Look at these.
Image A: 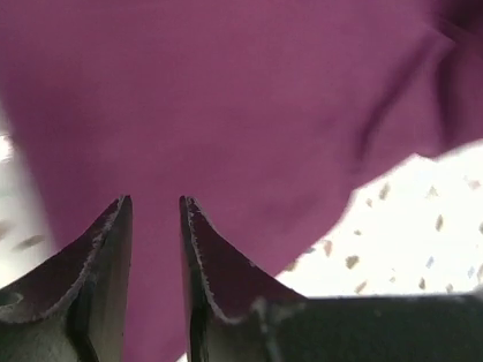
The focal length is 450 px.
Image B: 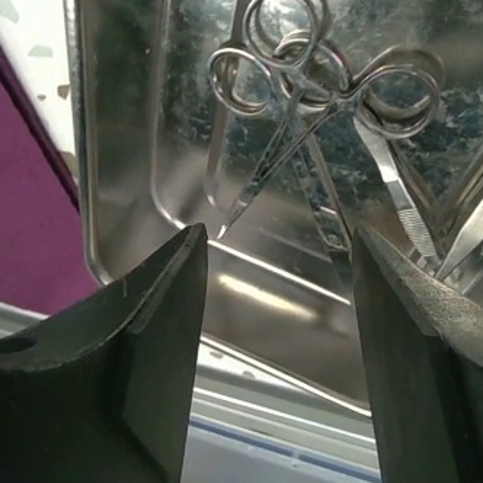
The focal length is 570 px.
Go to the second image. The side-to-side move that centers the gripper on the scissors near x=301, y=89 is 0.3 inches to the right.
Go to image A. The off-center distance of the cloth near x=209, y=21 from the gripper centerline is 0.9 inches to the right.
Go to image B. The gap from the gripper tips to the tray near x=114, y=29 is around 3.3 inches.
